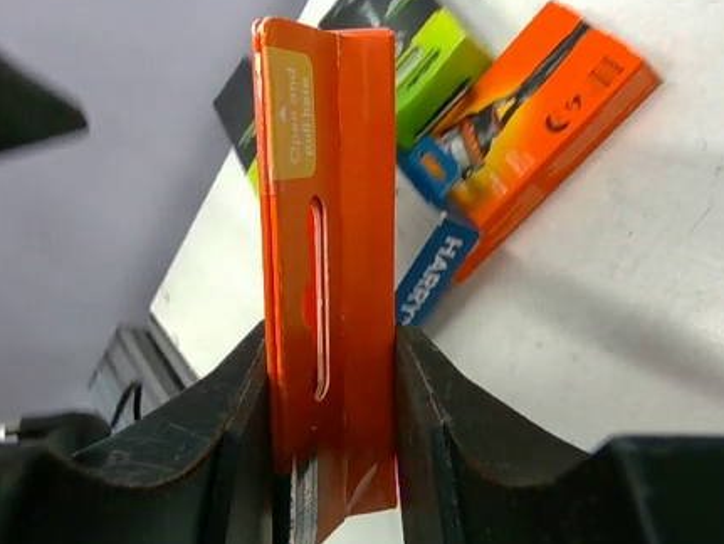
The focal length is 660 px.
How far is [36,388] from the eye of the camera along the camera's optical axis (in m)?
0.79

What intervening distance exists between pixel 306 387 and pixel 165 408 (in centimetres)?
3.1

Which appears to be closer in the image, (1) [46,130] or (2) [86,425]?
(1) [46,130]

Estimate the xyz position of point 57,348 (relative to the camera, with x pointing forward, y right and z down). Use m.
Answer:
(0.784, -0.365, 0.092)

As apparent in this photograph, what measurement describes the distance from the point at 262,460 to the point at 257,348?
23 mm

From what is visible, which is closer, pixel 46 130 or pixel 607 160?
pixel 46 130

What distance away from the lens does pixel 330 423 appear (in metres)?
0.13

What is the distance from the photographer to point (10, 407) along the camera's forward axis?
30.58 inches

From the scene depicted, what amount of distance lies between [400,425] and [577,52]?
34.9 centimetres

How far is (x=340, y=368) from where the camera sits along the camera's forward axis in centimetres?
12.7

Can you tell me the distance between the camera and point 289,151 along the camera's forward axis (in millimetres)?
107

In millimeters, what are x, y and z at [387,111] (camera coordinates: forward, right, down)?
(123, 5, -30)

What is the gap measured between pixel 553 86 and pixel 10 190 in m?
0.57

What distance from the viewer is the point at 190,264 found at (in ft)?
2.42

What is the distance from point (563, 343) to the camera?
0.37m

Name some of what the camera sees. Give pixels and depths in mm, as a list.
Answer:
- pack [328, 245]: 120 mm

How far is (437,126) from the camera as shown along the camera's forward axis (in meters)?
0.47

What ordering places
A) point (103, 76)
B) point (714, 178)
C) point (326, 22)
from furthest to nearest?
point (103, 76), point (326, 22), point (714, 178)
